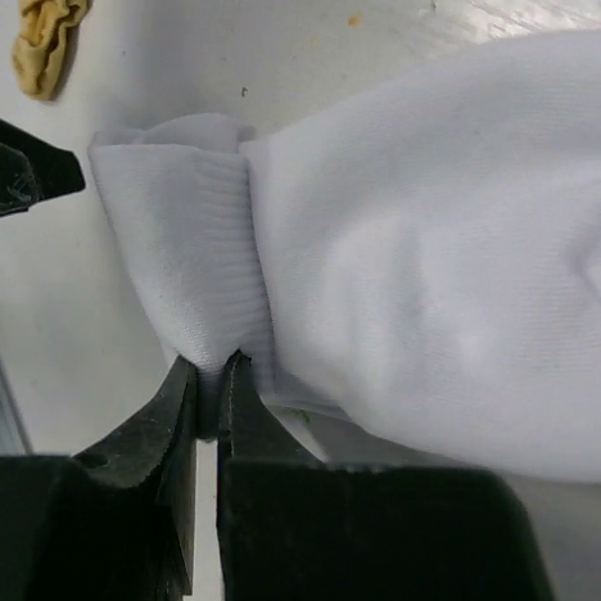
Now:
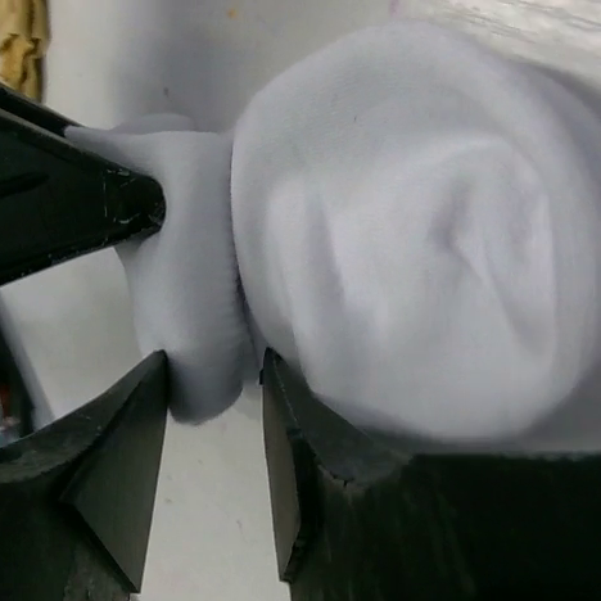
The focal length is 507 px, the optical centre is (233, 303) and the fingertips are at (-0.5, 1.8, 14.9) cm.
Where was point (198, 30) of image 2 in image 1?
[304, 33]
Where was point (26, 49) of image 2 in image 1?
[60, 14]
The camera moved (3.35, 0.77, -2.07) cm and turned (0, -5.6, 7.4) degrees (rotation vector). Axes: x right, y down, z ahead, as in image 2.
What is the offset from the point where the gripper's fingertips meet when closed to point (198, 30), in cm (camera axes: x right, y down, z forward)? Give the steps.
Match in image 1: (304, 33)
Lens distortion: small
Corrected for the turn = (304, 33) rotated by (0, 5.6, -7.4) degrees = (319, 19)
Shift in x = 319 - 198 = 121 px
Pixels from centre = 319 - 233 = 86 px
Depth = (focal length * move right - pixels from centre * move ahead) / shift = (507 * 3.35 - 86 * (-2.07)) / 121 = (1698.45 - (-178.02)) / 121 = 1876.47 / 121 = 15.5 cm
Right of the camera = (x - centre x) * depth / focal length = (198 - 233) * 15.5 / 507 = -1.1 cm
Down from the camera = (y - centre y) * depth / focal length = (30 - 303) * 15.5 / 507 = -8.3 cm
From the fingertips = (right, down, depth) - fingertips = (-1.1, -8.3, 15.5) - (-0.5, 1.8, 14.9) = (-0.6, -10.1, 0.6) cm
Between the fingers? no
